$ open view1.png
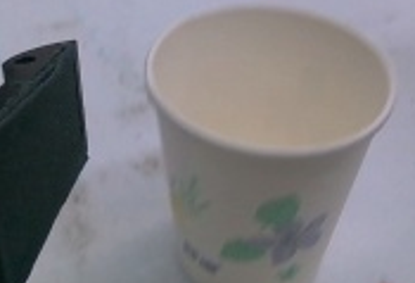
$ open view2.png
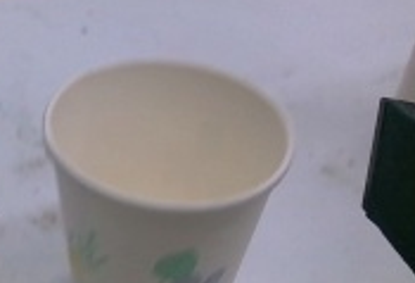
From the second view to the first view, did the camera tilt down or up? down
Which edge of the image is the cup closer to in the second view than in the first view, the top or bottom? bottom
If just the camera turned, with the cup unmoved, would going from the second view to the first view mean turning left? yes
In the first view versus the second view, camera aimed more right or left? left
